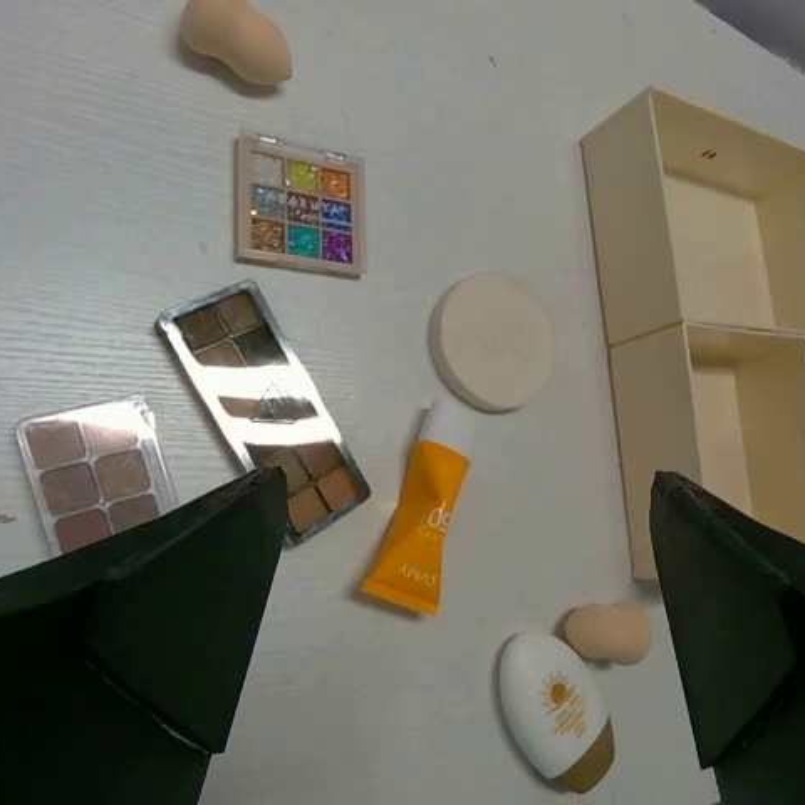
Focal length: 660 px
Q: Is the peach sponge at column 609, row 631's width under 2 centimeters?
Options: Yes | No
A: No
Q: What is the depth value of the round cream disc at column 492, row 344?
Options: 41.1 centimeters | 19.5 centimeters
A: 41.1 centimeters
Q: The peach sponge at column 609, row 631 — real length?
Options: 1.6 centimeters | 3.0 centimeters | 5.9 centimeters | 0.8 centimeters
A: 5.9 centimeters
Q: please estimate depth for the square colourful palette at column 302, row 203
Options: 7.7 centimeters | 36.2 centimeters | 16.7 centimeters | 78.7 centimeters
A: 36.2 centimeters
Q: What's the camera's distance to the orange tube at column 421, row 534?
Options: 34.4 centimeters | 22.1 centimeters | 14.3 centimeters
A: 34.4 centimeters
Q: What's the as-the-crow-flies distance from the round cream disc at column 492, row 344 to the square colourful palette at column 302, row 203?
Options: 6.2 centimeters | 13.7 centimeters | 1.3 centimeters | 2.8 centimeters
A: 13.7 centimeters
